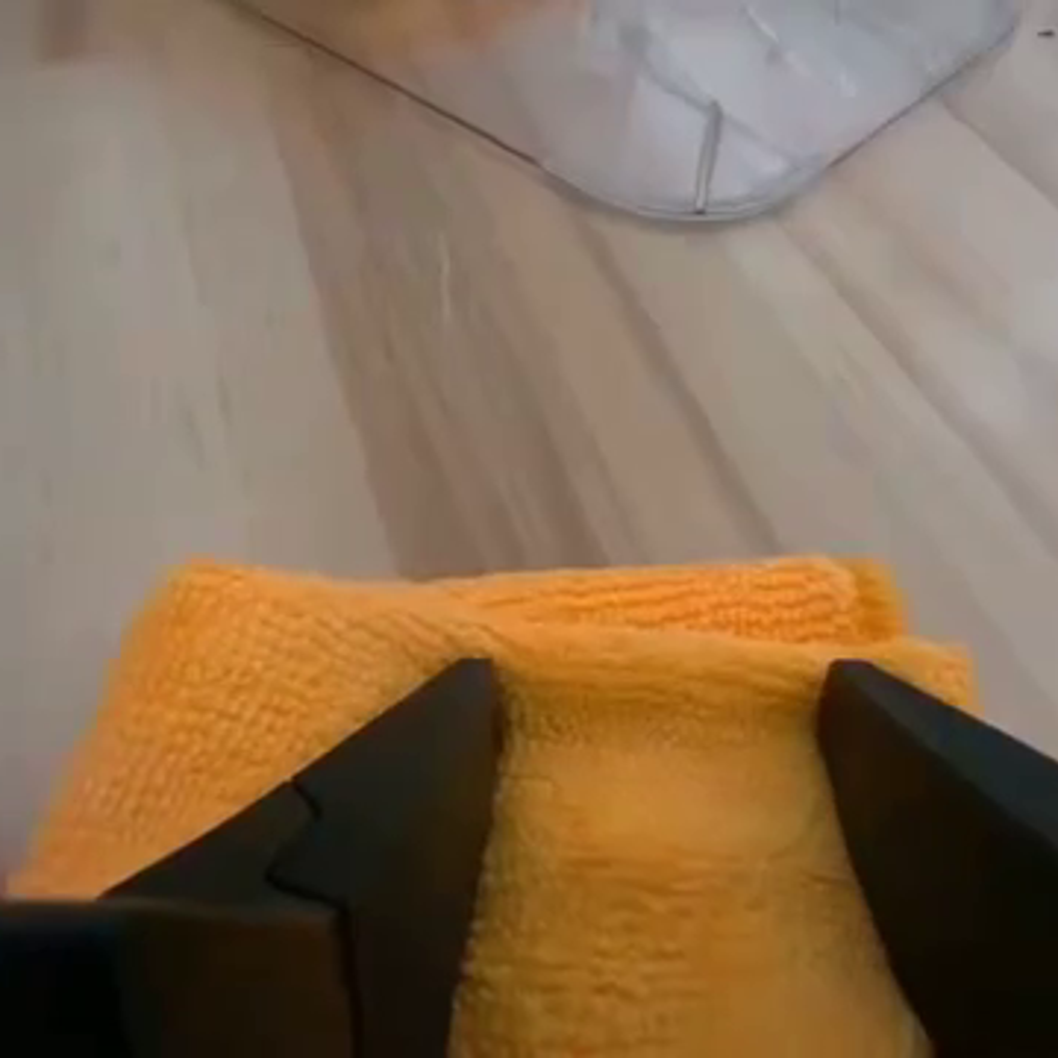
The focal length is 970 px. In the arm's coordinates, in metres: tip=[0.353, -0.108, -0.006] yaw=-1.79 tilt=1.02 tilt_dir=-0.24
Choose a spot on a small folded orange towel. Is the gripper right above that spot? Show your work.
Small folded orange towel: pixel (650, 880)
Going straight down, the gripper lands at: (676, 698)
Gap right in the image ≈ -0.004 m
Gap up in the image ≈ -0.020 m
Image right, in the arm's axes = (cos(yaw), sin(yaw)) = (cos(-1.79), sin(-1.79)) = (-0.217, -0.976)
Image up, in the arm's axes = (-sin(yaw), cos(yaw)) = (0.976, -0.217)
Move = gap right · image right + gap up · image up = -0.004 · (-0.217, -0.976) + (-0.020) · (0.976, -0.217) = (-0.019, 0.008) m
New position = tip + move = (0.353, -0.108) + (-0.019, 0.008) = (0.334, -0.100) m
Length of the move = √((-0.019)² + 0.008²) = 0.021 m
Lined up (within 0.02 m)? 0.021 ≥ 0.02, so no
